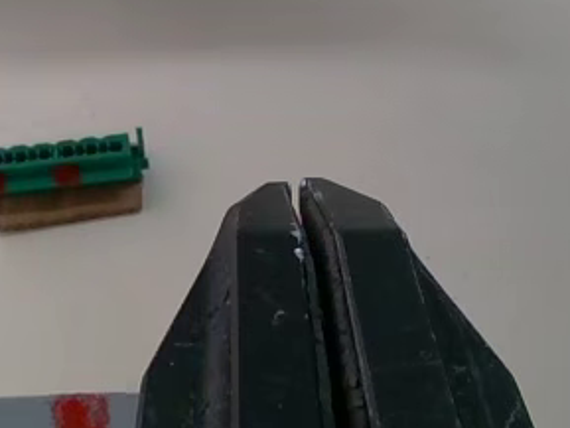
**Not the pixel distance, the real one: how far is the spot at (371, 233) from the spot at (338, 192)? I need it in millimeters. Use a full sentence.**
The spot at (371, 233) and the spot at (338, 192) are 10 mm apart.

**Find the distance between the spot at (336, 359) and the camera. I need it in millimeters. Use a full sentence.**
The estimated depth of the spot at (336, 359) from the camera is 67 mm.

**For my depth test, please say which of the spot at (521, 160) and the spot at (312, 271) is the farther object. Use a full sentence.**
Of the spot at (521, 160) and the spot at (312, 271), the camera is farther from the spot at (521, 160).

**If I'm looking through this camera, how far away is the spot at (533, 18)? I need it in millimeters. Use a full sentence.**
From where the picture was taken, the spot at (533, 18) is about 281 mm away.

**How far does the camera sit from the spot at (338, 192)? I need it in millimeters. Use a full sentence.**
From the viewpoint of this photo, the spot at (338, 192) is 86 mm away.

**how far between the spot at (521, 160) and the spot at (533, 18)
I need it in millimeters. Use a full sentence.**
The distance from the spot at (521, 160) to the spot at (533, 18) is 73 mm.

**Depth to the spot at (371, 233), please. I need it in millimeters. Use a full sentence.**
The spot at (371, 233) has a depth from the camera of 77 mm.

